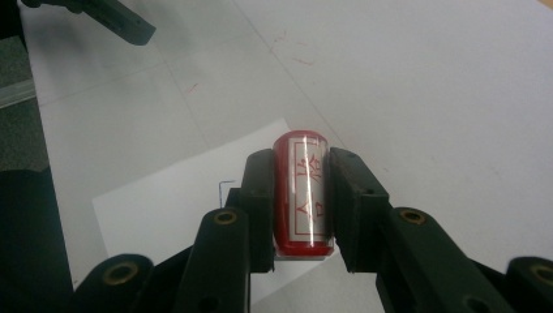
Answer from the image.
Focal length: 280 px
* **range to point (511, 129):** 228 mm
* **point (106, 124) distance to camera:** 220 mm
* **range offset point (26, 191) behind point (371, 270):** 178 mm
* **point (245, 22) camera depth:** 282 mm
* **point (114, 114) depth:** 225 mm
